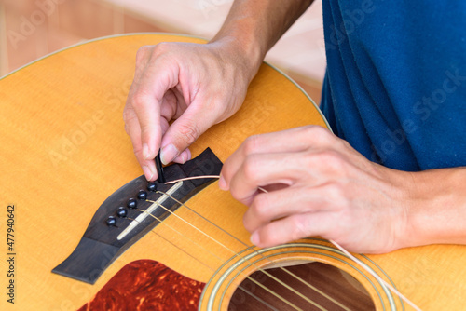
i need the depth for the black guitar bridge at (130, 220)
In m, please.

0.62 m.

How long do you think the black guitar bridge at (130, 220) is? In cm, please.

15 cm.

